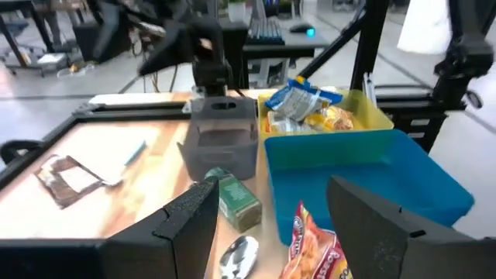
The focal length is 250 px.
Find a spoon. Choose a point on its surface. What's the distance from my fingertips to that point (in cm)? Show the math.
Where the fingertips would meet: pixel (273, 185), depth ~ 11.0 cm
Spoon: pixel (238, 259), depth ~ 30.8 cm
Forward = object depth - fingertip depth = 30.8 - 11.0 = 19.8 cm
Right of the fingertips ~ -2.5 cm
Down from the fingertips ~ 12.6 cm
Straight-line distance = sqrt(forward**2 + right**2 + down**2) = sqrt(19.8**2 + (-2.5)**2 + 12.6**2) = 23.6 cm
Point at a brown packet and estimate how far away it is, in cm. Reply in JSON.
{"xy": [70, 181], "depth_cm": 45.0}
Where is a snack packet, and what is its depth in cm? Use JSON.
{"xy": [333, 119], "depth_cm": 52.0}
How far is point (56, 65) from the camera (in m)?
3.602
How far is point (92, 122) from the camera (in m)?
0.647
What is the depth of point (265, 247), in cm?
33.9
